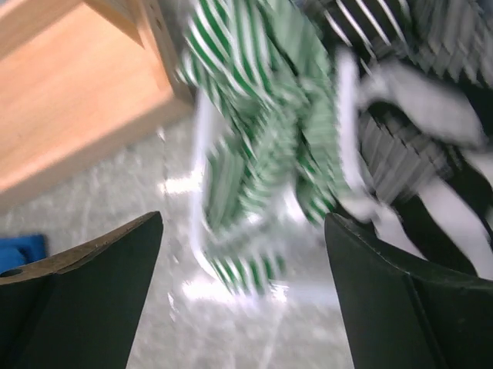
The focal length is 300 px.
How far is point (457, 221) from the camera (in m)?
0.182
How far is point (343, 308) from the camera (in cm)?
12.0
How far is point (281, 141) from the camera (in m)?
0.238
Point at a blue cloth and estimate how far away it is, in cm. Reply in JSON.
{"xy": [19, 251], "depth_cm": 40.5}
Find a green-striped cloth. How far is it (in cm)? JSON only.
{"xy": [256, 55], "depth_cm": 20.6}
